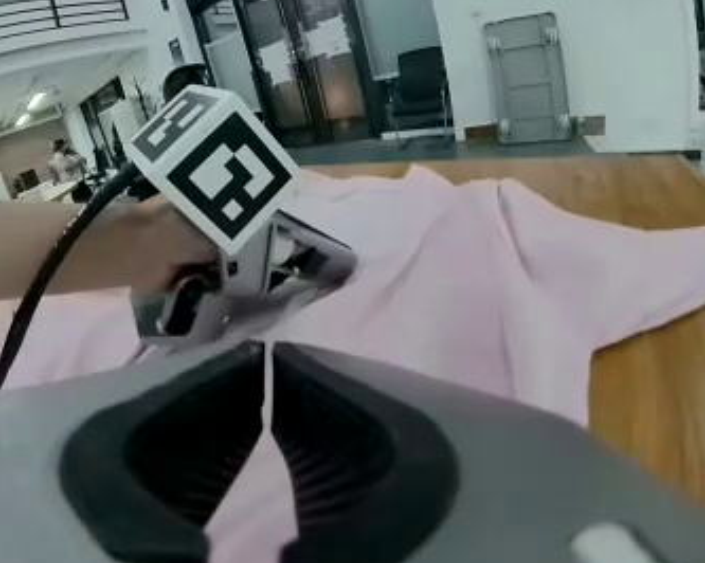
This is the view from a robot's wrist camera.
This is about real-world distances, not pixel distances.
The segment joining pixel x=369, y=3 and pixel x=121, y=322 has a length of 3.991 metres.
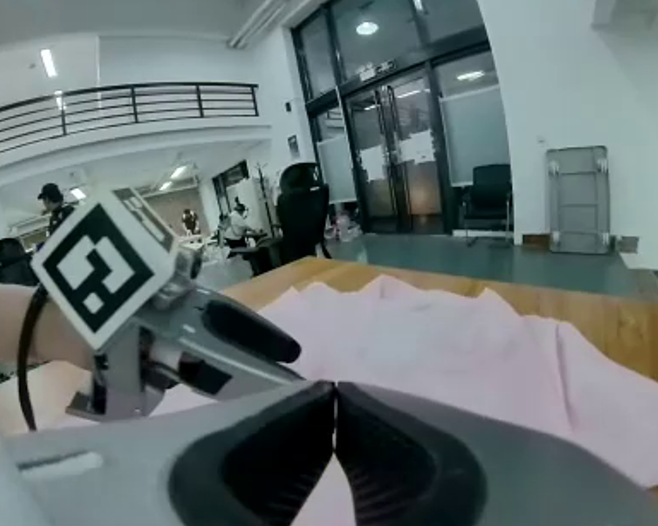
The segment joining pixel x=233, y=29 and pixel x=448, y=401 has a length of 7.019 metres.
